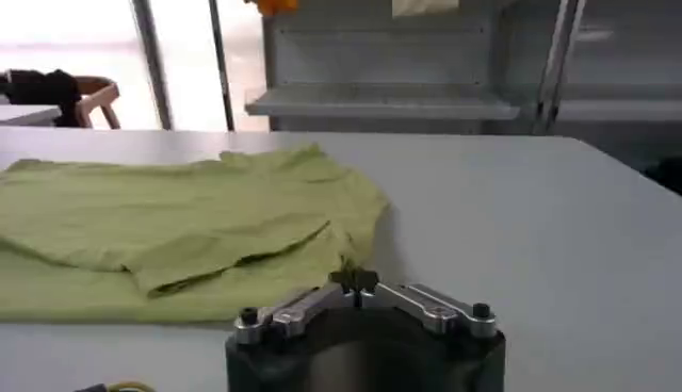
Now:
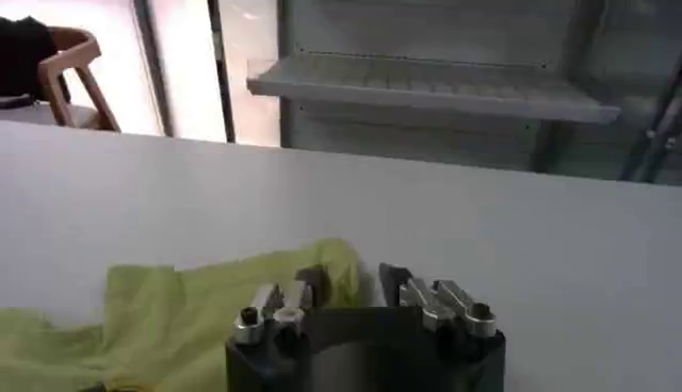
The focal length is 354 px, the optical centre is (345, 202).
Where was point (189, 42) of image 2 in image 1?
[193, 83]
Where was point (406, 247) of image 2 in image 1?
[339, 157]
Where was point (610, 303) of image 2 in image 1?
[426, 167]
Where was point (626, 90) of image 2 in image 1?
[525, 94]
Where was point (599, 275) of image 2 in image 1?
[428, 160]
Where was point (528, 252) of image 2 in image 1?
[397, 156]
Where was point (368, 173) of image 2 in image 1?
[324, 135]
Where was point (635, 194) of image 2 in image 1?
[469, 136]
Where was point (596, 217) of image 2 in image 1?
[440, 144]
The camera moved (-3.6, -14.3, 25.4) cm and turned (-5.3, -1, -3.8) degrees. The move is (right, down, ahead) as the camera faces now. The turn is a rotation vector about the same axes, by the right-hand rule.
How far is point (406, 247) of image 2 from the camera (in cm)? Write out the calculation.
Same point in image 1: (339, 157)
Lens distortion: small
Without the rotation = (339, 157) rotated by (5.3, 1, 3.8) degrees = (349, 123)
Shift in y = 123 - 247 = -124 px
Pixels from centre = 123 - 202 = -79 px
Depth = (focal length × move down - pixels from centre × move ahead) / shift = (354 × (-14.3) - (-79) × 25.4) / (-124) = (-5062.2 - (-2006.6)) / (-124) = -3055.6 / (-124) = 24.6 cm
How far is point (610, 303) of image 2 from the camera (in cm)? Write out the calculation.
Same point in image 1: (426, 167)
Lens distortion: small
Without the rotation = (426, 167) rotated by (5.3, 1, 3.8) degrees = (437, 139)
Shift in x = 437 - 610 = -173 px
Pixels from centre = 437 - 345 = 92 px
Depth = (focal length × move right - pixels from centre × move ahead) / shift = (354 × (-3.6) - 92 × 25.4) / (-173) = (-1274.4 - 2336.8) / (-173) = -3611.2 / (-173) = 20.9 cm
